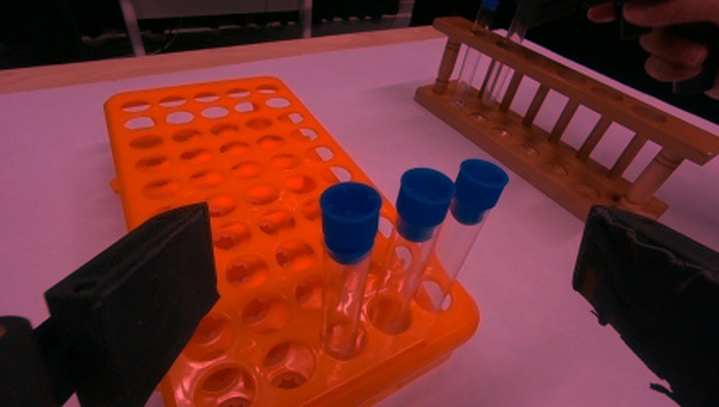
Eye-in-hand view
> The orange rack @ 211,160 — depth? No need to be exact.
21cm.
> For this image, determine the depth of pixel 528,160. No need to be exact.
It's roughly 32cm from the lens.
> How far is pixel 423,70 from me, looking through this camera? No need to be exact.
It's roughly 47cm from the lens.
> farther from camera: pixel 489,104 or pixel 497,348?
I think pixel 489,104.
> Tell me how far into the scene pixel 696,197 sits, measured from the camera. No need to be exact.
About 34cm from the camera.
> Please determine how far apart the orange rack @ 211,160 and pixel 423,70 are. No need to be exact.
34cm or so.
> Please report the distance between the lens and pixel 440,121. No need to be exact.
38cm or so.
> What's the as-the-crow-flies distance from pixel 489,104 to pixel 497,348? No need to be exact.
27cm
